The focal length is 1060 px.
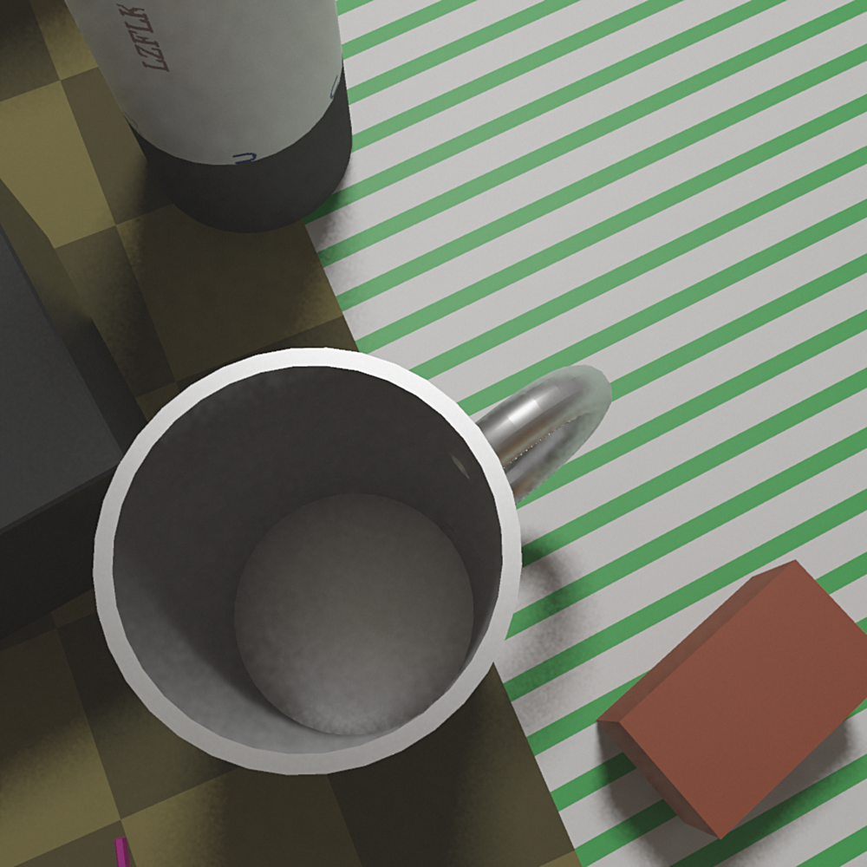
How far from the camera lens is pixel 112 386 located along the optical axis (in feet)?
0.84

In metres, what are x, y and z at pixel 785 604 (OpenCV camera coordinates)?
(0.082, 0.040, 0.246)

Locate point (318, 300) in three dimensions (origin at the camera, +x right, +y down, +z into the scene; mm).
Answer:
(-33, -38, 300)

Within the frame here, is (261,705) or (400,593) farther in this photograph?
(400,593)

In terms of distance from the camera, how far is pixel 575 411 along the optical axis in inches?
7.69

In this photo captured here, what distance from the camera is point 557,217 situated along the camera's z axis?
1.009ft

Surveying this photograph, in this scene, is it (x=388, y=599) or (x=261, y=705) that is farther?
(x=388, y=599)

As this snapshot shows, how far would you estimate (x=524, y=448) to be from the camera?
19.1 cm

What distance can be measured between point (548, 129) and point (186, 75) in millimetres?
123

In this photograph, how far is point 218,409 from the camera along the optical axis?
0.600 ft

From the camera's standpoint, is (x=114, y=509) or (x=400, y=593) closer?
(x=114, y=509)

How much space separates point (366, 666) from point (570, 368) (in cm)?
11.0

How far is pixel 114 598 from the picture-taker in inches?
6.55

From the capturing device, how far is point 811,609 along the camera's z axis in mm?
246

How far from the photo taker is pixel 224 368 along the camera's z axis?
0.18 m

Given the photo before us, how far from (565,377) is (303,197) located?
13.0cm
